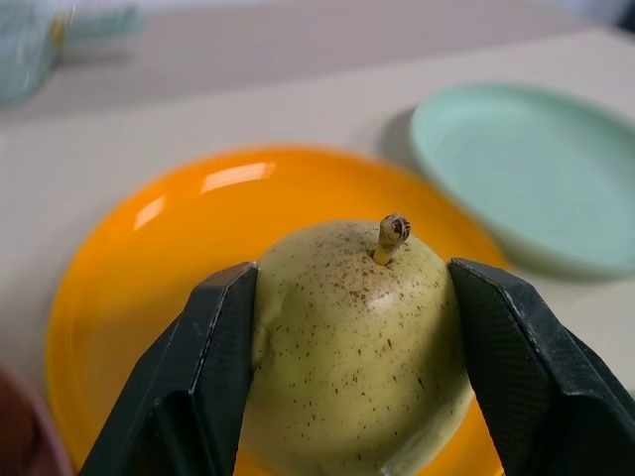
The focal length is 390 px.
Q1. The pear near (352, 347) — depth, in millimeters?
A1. Around 80 mm.

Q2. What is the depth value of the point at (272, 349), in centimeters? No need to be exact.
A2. Around 9 cm.

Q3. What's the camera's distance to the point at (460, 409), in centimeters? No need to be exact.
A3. Around 9 cm.

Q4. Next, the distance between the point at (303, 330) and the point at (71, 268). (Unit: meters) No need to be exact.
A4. Around 0.13 m.

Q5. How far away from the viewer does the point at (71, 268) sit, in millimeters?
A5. Around 167 mm.

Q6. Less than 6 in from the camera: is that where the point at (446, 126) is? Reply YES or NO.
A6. NO.

